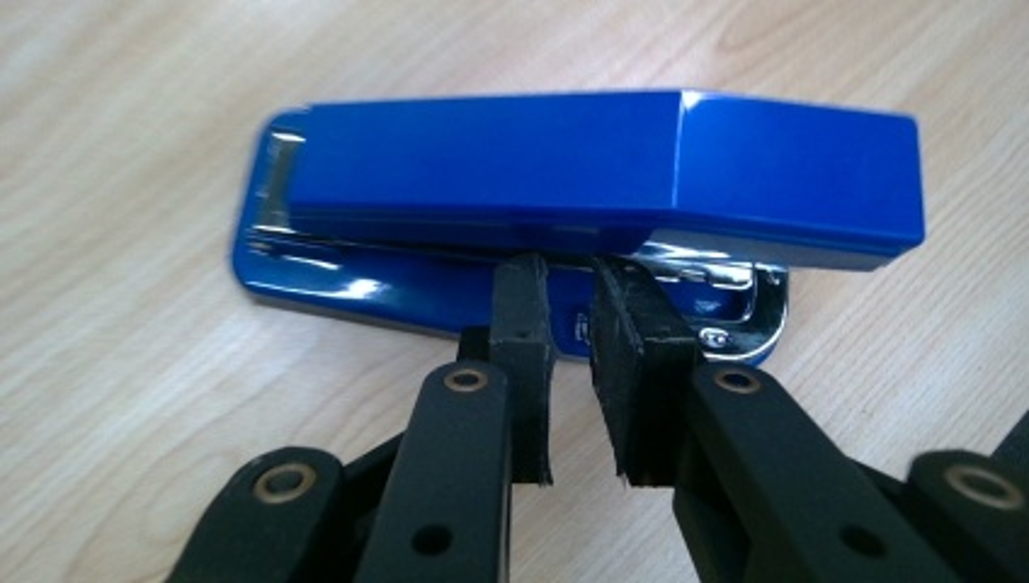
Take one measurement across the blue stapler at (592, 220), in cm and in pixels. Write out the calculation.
Actual size ≈ 14.2 cm
Endpoints: (243, 206), (924, 234)
Size in the image = √((924 − 243)² + (234 − 206)²) = 682 px
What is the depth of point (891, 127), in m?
0.095
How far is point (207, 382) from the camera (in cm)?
12.5
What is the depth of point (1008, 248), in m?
0.147
